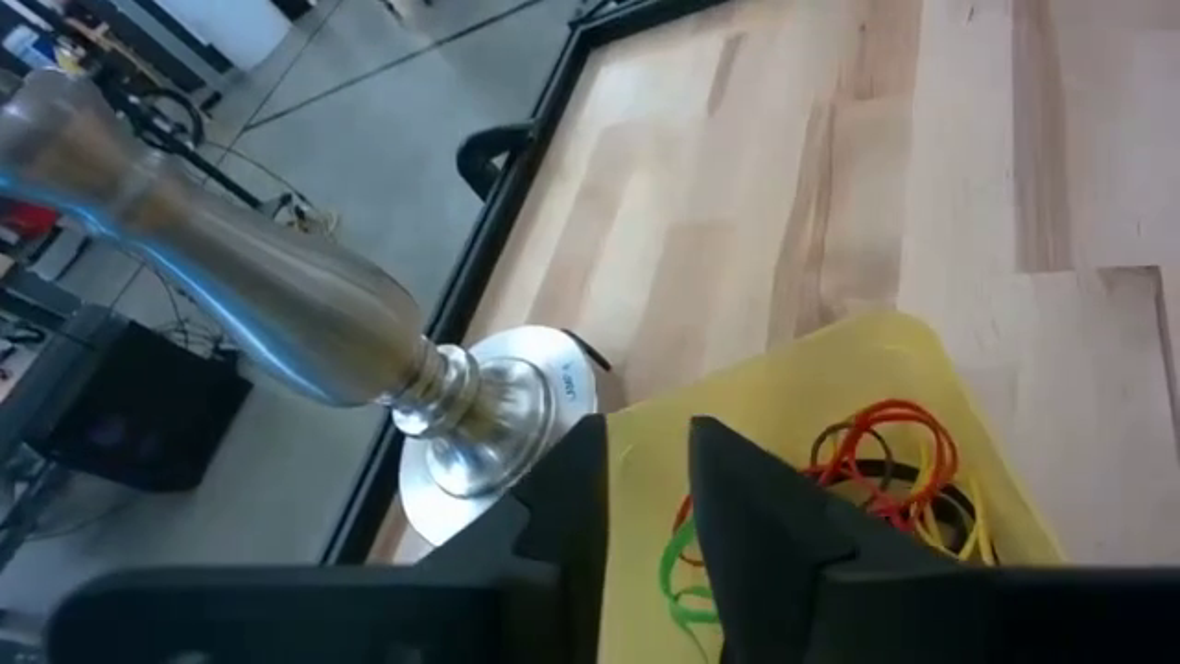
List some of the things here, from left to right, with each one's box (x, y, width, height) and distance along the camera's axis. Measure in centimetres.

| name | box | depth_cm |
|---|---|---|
| silver metal pepper mill | [0, 70, 608, 474] | 21.3 |
| yellow tray | [599, 314, 465, 350] | 22.5 |
| green rubber band | [658, 516, 61, 148] | 22.0 |

